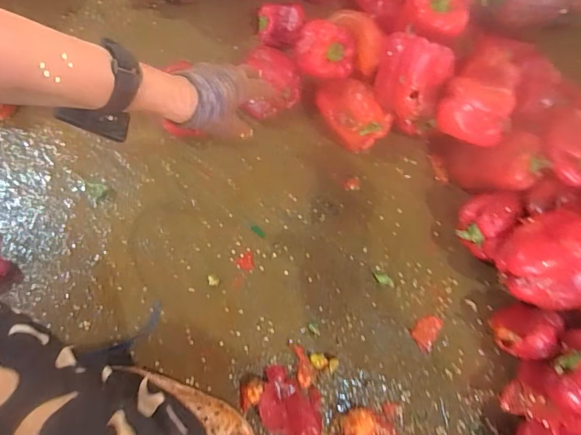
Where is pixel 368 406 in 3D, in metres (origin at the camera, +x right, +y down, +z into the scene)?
(0.100, 0.244, 0.565)

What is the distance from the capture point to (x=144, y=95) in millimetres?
415

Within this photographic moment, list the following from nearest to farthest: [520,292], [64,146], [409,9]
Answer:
[520,292] < [409,9] < [64,146]

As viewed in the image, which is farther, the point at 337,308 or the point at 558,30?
the point at 558,30

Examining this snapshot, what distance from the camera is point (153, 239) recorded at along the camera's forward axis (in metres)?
0.65

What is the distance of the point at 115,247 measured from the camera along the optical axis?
64.9 cm

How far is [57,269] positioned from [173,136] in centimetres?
26.0

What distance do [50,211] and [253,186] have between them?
30.5 cm

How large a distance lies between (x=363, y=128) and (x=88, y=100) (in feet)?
1.24

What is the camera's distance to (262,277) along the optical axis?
2.082ft

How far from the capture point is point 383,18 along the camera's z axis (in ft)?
2.29

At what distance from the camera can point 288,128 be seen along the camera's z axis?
69.9cm

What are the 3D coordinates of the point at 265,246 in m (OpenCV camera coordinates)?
(-0.037, 0.043, 0.648)

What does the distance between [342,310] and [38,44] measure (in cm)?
46.9

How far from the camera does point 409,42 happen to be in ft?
1.85

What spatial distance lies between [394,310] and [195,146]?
0.39 metres

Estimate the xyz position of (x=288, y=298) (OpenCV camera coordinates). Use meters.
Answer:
(-0.003, 0.116, 0.624)

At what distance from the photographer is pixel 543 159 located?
56.1 centimetres

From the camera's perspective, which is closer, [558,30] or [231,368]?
[231,368]

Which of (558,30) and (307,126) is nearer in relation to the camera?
(307,126)

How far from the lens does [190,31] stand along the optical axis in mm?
765

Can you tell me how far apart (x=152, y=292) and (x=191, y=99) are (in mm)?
308

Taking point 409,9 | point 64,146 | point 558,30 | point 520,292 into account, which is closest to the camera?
point 520,292
